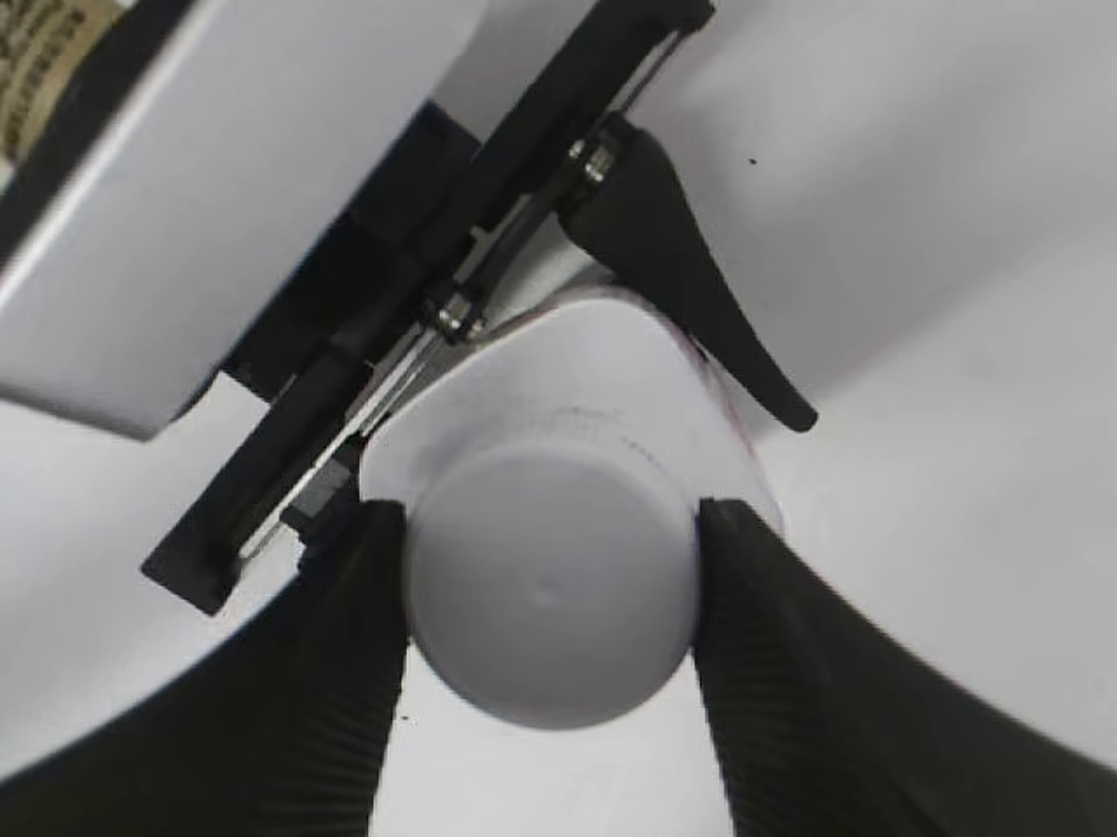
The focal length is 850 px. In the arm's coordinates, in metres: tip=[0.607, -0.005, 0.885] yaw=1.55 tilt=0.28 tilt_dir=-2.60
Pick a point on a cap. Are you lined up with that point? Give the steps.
Cap: at (545, 602)
Where the gripper would land: (554, 565)
Offset right in the picture ≈ 0.001 m
Offset up in the picture ≈ 0.002 m
Picture right, in the arm's axes = (cos(yaw), sin(yaw)) = (cos(1.55), sin(1.55)) = (0.021, 1.000)
Picture up, in the arm's axes = (-sin(yaw), cos(yaw)) = (-1.000, 0.021)
Move = offset right × picture right + offset up × picture up = 0.001 × (0.021, 1.000) + 0.002 × (-1.000, 0.021) = (-0.002, 0.001) m
Target = tip + move = (0.607, -0.005) + (-0.002, 0.001) = (0.605, -0.004) m
Length of the move = √((-0.002)² + 0.001²) = 0.002 m
Lined up (within 0.02 m)? 0.002 < 0.02, so yes
